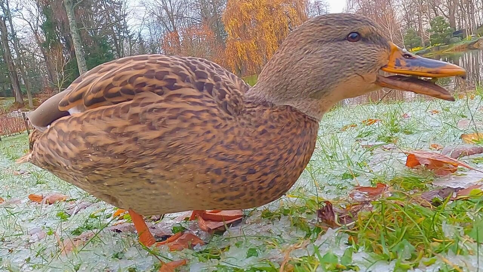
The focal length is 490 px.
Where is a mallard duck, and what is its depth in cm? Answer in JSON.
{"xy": [214, 118], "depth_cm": 40.2}
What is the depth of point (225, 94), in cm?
42.8
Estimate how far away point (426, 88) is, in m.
0.397
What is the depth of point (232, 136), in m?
0.397
